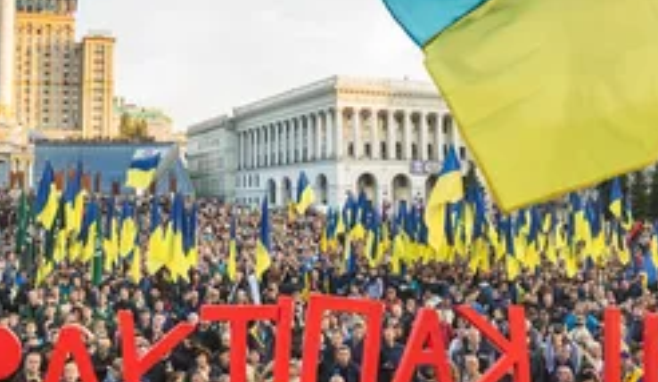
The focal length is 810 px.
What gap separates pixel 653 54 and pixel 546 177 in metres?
0.58

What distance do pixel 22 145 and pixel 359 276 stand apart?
115ft

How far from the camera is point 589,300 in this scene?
17145mm

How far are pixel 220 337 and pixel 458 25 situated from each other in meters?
9.23

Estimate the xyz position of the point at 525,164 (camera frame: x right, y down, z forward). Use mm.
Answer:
(707, -94, 3179)

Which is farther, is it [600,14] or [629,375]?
[629,375]

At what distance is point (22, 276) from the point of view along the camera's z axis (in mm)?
20050

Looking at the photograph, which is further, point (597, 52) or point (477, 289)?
point (477, 289)

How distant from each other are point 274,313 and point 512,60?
18.1ft

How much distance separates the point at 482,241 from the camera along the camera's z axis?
79.1ft

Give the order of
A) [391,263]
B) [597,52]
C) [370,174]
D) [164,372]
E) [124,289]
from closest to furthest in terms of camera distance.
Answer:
[597,52], [164,372], [124,289], [391,263], [370,174]

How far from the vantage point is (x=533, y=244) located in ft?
71.1

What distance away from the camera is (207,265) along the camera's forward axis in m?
24.2

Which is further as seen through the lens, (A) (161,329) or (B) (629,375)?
(A) (161,329)

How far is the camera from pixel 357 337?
36.4 feet

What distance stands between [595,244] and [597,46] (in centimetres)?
2025

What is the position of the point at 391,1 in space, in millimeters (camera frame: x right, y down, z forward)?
(229, -747, 3313)

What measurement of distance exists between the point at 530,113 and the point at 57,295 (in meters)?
13.5

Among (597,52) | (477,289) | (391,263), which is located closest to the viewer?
(597,52)

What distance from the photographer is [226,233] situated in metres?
30.3

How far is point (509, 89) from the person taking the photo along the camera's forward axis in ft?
10.6

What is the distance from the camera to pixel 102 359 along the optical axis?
9.18 metres

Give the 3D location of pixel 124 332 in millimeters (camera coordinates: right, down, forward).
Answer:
(-1811, 1258, 6897)
